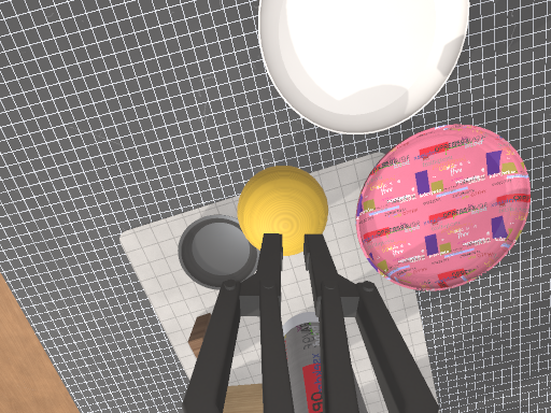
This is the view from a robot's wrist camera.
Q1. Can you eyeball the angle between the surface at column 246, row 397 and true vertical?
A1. 0 deg

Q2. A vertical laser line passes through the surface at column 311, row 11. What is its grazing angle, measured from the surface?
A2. 90 deg

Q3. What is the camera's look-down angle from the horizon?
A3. 74 deg

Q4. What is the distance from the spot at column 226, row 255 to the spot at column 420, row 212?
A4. 7 inches

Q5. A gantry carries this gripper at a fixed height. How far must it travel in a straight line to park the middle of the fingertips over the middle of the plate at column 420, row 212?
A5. 5 inches

